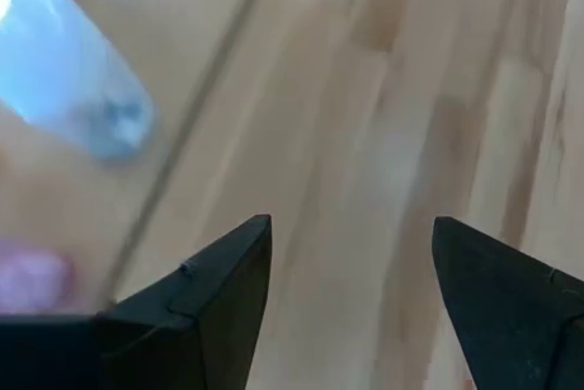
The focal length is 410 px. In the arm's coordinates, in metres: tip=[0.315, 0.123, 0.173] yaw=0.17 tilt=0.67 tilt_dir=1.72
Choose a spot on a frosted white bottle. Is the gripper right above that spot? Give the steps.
Frosted white bottle: at (36, 53)
Spot straight below the gripper: (333, 278)
Offset right in the picture: about -0.079 m
Offset up in the picture: about 0.038 m
Picture right, in the arm's axes = (cos(yaw), sin(yaw)) = (cos(0.17), sin(0.17)) = (0.986, 0.169)
Picture up, in the arm's axes = (-sin(yaw), cos(yaw)) = (-0.169, 0.986)
Move = offset right * picture right + offset up * picture up = -0.079 * (0.986, 0.169) + 0.038 * (-0.169, 0.986) = (-0.084, 0.024) m
Target = tip + move = (0.315, 0.123) + (-0.084, 0.024) = (0.231, 0.147) m
Length of the move = sqrt((-0.084)^2 + 0.024^2) = 0.087 m
Lined up (within 0.02 m)? 0.087 >= 0.02, so no
